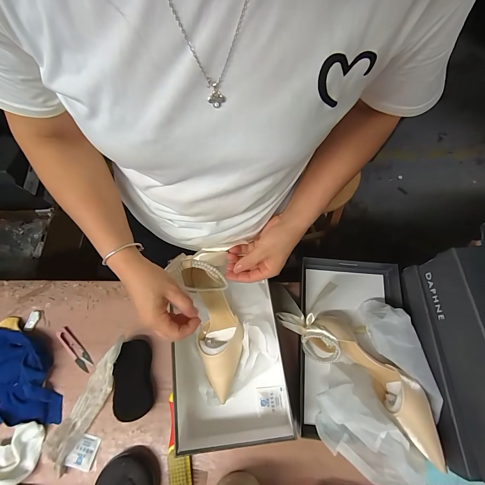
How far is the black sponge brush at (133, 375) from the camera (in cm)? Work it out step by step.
Opposite edges: (133, 339), (133, 421)
Actual span across the view ≈ 14.7 cm
Apparent span = 421 − 339 = 82 px
Focal length ≈ 280 px
Distance from the camera = focal length × actual span / apparent span = 280 × 14.7 / 82 = 50.2 cm
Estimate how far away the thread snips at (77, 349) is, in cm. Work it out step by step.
Opposite edges: (59, 331), (89, 372)
Actual span across the view ≈ 9.8 cm
Apparent span = √((89 − 59)² + (372 − 331)²) = 51 px
Distance from the camera = focal length × actual span / apparent span = 280 × 9.8 / 51 = 53.8 cm
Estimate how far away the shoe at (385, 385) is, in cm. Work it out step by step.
Opposite edges: (312, 307), (446, 471)
Actual span across the view ≈ 35.9 cm
Apparent span = √((446 − 312)² + (471 − 307)²) = 212 px
Distance from the camera = focal length × actual span / apparent span = 280 × 35.9 / 212 = 47.4 cm
